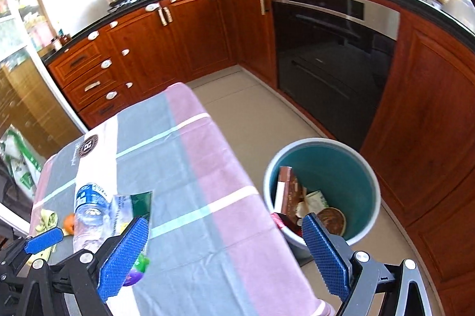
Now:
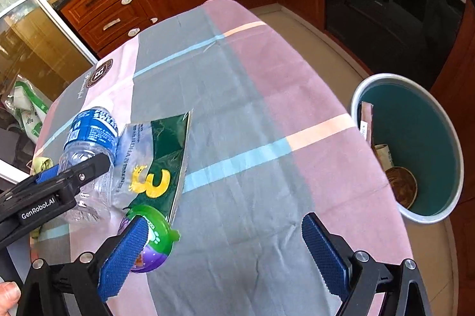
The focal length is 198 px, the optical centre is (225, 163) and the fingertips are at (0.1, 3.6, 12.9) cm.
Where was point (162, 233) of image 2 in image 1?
[140, 259]
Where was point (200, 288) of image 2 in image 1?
[163, 292]
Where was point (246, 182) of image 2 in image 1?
[185, 231]
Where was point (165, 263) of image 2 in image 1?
[142, 278]
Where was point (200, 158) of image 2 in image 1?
[160, 218]
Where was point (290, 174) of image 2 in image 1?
[209, 226]
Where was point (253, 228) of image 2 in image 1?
[190, 256]
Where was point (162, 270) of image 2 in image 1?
[141, 282]
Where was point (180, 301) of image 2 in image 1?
[152, 300]
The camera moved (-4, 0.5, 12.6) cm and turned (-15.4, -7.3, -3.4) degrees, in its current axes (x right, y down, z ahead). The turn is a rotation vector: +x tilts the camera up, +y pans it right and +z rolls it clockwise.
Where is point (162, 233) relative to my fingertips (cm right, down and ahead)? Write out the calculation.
In image 1: (140, 259)
Lens distortion: too large to triangulate
Depth by eye ≈ 14.1 cm
Right of the camera ≈ -4.9 cm
Down from the camera ≈ 5.4 cm
Offset = (right, down, depth) − fingertips = (-4.9, 5.4, 14.1) − (0.1, 3.6, 12.9) = (-5.0, 1.8, 1.2) cm
Between the fingers? no
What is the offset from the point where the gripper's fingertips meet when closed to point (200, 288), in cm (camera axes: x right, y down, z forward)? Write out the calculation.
In image 1: (163, 292)
Lens distortion: too large to triangulate
Depth by eye ≈ 12.7 cm
Right of the camera ≈ -1.9 cm
Down from the camera ≈ 9.5 cm
Offset = (right, down, depth) − fingertips = (-1.9, 9.5, 12.7) − (0.1, 3.6, 12.9) = (-2.0, 5.9, -0.2) cm
Between the fingers? no
